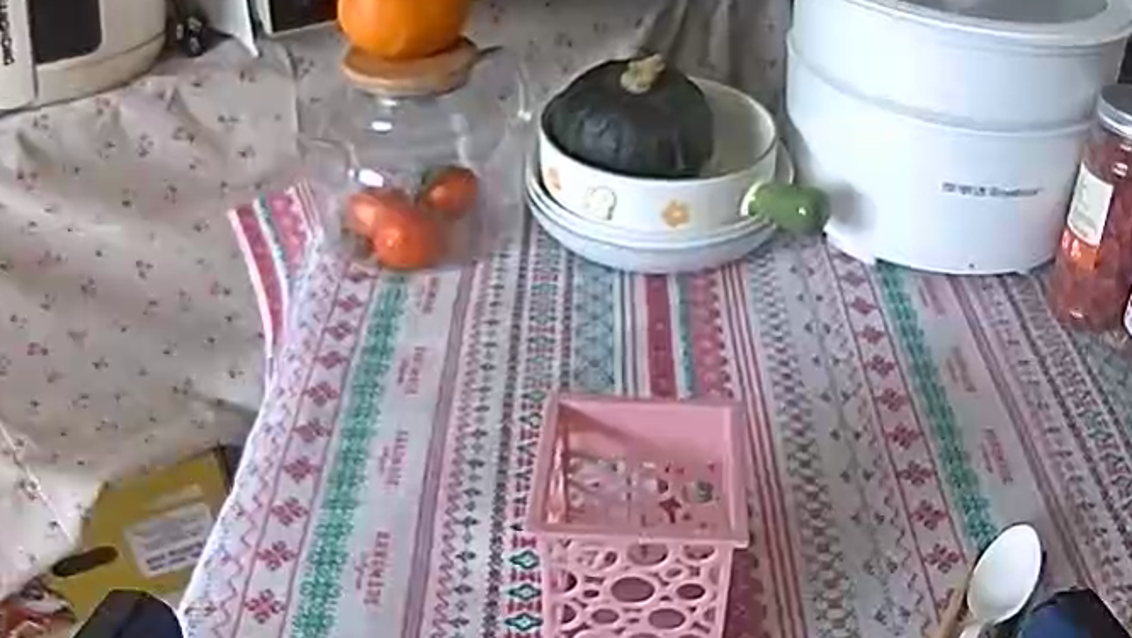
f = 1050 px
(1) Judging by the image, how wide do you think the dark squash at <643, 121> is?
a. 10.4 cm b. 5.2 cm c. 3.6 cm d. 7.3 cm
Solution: a.
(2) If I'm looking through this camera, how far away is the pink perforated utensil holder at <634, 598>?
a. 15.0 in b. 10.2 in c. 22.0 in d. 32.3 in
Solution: a.
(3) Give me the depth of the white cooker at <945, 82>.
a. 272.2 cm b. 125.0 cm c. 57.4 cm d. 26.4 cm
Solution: c.
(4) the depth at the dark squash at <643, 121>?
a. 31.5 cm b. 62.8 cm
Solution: b.
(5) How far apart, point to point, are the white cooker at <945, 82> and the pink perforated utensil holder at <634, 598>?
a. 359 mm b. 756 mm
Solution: a.
